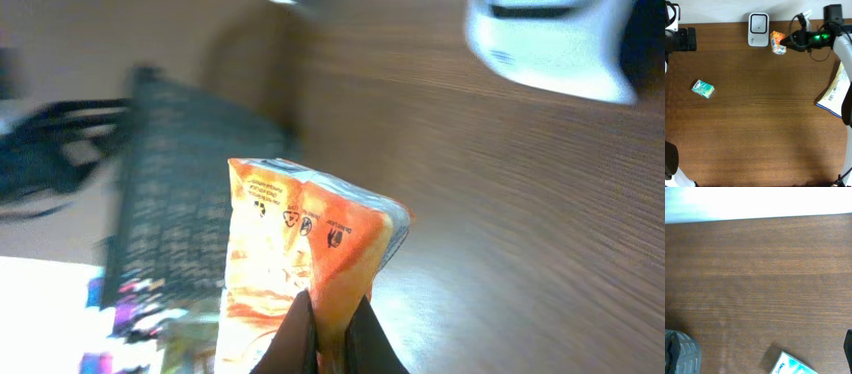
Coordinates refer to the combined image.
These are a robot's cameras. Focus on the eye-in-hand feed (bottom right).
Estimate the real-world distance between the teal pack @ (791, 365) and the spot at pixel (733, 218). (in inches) Looks like 14.1 inches.
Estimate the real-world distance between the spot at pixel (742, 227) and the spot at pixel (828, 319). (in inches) Looks like 11.5 inches.
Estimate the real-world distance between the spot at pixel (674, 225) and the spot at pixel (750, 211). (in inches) Looks like 8.4 inches.
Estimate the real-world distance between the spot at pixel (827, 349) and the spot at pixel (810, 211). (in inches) Looks like 12.0 inches.
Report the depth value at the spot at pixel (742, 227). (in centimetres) Roughly 42.4 centimetres.
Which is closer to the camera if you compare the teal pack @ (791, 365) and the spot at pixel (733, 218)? The nearer one is the teal pack @ (791, 365).
